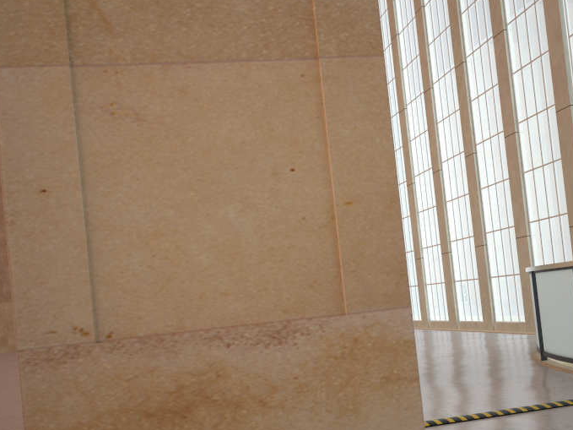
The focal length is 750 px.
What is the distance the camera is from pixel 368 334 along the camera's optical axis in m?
5.88

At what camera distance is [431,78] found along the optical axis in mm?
31969

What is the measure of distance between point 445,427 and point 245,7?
5.06m

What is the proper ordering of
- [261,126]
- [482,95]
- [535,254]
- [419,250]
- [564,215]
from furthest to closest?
[419,250] > [482,95] > [535,254] > [564,215] > [261,126]

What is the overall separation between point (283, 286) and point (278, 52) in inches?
73.4

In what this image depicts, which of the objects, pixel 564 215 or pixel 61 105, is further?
pixel 564 215

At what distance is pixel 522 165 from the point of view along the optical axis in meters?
25.0

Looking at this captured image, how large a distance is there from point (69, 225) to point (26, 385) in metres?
1.19

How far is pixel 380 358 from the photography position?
19.3ft

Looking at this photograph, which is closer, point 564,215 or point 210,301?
point 210,301

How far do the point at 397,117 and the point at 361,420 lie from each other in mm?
31658

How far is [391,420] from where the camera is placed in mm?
5823

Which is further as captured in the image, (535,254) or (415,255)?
(415,255)

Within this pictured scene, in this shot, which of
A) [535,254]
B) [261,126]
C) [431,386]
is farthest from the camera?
[535,254]

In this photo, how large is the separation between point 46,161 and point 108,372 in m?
1.62

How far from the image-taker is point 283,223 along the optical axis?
5.90 m

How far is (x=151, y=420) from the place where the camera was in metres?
5.49

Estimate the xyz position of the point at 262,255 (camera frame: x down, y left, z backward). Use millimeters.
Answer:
(318, 184, -5836)

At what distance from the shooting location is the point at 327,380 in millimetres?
5770

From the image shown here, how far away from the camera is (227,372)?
564 cm

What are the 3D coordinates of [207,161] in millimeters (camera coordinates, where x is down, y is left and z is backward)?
(-407, 612, -5856)

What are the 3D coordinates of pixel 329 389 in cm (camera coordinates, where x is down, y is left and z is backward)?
(137, -34, -576)

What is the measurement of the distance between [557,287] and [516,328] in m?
14.4
